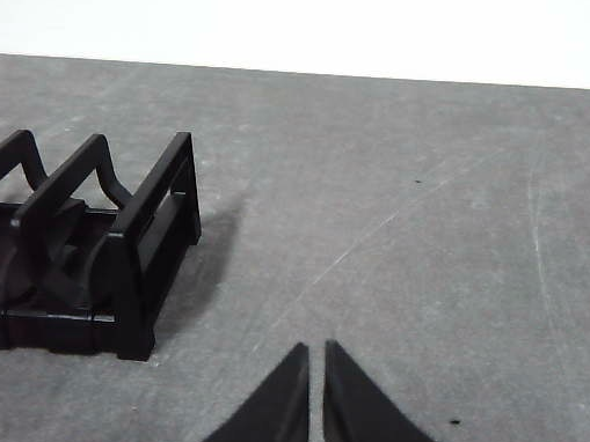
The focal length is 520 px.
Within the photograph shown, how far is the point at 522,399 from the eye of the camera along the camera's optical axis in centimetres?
25.8

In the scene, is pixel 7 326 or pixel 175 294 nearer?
pixel 7 326

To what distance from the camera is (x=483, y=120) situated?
58.6 cm

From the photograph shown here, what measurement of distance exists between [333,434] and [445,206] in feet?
1.123

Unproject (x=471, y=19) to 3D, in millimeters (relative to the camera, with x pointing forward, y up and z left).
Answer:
(650, 251, -219)

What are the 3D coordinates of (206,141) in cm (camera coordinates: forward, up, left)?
(51.5, 7.7, 8.6)

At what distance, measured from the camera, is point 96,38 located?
70.4 cm

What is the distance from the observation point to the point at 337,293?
326mm

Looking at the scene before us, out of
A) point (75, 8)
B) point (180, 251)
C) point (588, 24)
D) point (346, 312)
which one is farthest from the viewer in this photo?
point (75, 8)

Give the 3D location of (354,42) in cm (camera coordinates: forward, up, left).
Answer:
(67.7, 23.0, -7.6)

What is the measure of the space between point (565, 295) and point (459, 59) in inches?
17.13

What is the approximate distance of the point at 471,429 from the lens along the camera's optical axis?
9.56 inches

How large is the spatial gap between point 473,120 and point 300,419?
54.6 cm

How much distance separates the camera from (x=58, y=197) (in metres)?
0.268

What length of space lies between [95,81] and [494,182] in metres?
0.483

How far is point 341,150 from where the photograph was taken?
508 millimetres

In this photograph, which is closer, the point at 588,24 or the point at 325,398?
the point at 325,398

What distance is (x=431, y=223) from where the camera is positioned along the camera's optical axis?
39.7cm

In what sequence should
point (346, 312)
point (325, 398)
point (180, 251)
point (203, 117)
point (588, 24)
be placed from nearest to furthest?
1. point (325, 398)
2. point (346, 312)
3. point (180, 251)
4. point (203, 117)
5. point (588, 24)

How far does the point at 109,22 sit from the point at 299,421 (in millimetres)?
705

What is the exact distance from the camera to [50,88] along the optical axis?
63.0cm

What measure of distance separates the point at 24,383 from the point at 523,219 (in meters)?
0.354

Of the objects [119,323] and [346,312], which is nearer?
[119,323]
